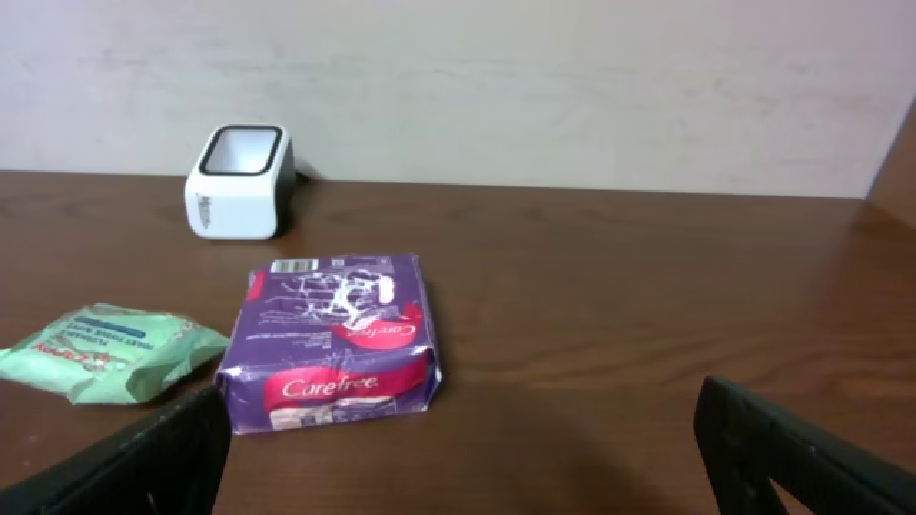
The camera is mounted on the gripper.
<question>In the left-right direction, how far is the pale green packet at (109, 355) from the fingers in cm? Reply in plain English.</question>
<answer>For the fingers to line up with the pale green packet at (109, 355), the hand should shift 21.7 cm to the left.</answer>
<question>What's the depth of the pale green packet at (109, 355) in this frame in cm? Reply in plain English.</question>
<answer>From the lens, the pale green packet at (109, 355) is about 28.8 cm away.</answer>
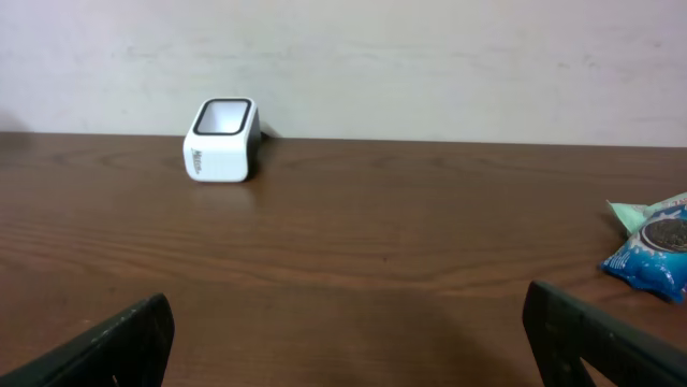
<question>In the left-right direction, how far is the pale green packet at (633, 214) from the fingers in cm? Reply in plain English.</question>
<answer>For the fingers to line up with the pale green packet at (633, 214), the hand should shift 31.6 cm to the right.</answer>
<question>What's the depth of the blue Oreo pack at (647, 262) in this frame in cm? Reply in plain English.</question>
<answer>From the lens, the blue Oreo pack at (647, 262) is about 31.0 cm away.</answer>
